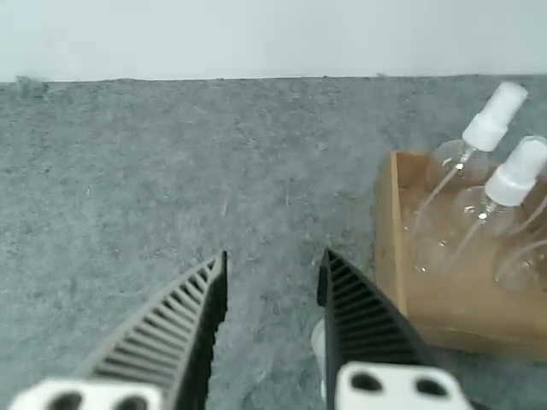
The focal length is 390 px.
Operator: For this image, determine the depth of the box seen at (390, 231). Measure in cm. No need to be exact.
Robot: Its depth is about 30 centimetres.
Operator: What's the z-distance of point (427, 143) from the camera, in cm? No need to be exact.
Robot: It's about 40 centimetres away.
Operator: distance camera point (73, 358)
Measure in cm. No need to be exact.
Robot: Depth: 29 centimetres.
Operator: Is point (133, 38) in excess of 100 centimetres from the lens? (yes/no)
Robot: no
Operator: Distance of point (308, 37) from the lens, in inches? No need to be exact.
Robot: Close to 17 inches.
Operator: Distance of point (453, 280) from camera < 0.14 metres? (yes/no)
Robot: no
